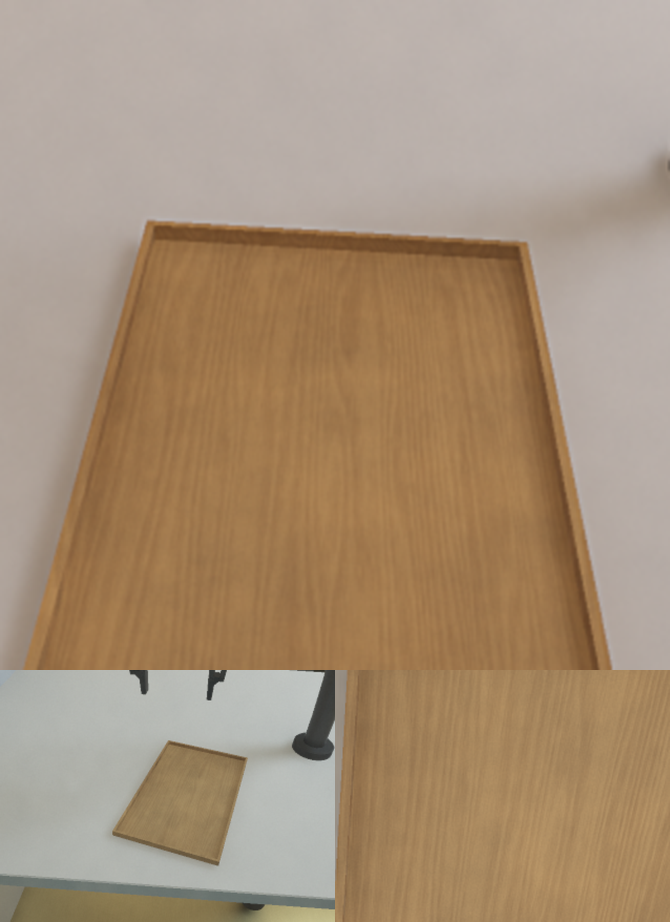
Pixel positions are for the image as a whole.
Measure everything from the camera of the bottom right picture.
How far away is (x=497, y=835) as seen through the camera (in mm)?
272

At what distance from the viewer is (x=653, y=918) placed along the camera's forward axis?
0.292 m

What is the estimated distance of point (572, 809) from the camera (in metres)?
0.272

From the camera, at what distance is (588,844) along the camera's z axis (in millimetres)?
277

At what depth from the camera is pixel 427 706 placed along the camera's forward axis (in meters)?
0.253

